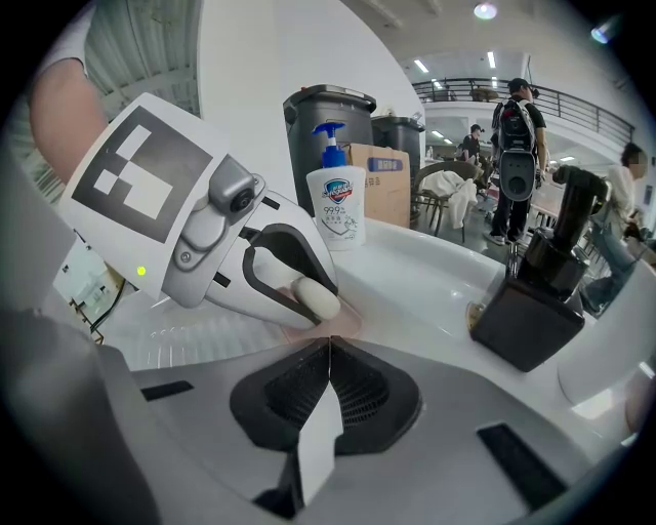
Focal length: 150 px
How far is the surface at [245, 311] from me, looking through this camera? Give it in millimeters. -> Roughly 103 millimeters.
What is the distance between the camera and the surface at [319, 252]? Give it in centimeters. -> Roughly 14.4 centimeters.
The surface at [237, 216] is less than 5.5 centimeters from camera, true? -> No.
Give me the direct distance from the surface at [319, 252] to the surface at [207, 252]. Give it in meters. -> Roughly 0.091 meters.
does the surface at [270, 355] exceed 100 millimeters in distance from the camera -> No.
